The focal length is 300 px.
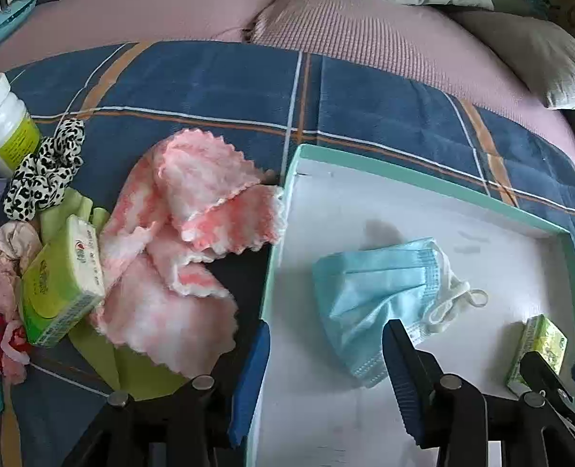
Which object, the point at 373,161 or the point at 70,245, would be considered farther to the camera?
the point at 373,161

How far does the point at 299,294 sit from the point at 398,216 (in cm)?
9.4

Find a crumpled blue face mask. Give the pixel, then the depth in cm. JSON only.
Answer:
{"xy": [373, 287], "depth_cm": 15.2}

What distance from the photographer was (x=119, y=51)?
270mm

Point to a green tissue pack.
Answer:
(537,346)

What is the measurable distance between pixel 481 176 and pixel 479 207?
71 mm

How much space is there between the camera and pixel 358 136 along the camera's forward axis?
0.237 metres

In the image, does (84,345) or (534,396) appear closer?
(534,396)

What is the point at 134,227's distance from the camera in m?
0.150

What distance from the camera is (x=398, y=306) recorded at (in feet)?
0.501

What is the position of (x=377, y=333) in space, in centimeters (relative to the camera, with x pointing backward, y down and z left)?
(-14.4, 5.3, -4.7)

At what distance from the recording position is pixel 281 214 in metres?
0.156

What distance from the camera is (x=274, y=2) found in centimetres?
46.5

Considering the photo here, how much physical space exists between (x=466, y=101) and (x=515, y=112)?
0.144 metres

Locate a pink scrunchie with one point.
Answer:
[7,253]

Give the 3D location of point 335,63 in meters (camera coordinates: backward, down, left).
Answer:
(-0.295, -0.196, -0.049)

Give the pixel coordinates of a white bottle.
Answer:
[2,124]

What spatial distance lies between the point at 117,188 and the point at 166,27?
30.8 cm

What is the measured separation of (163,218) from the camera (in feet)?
0.504

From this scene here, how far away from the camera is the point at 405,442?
136mm

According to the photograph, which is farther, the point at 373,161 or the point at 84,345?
the point at 373,161
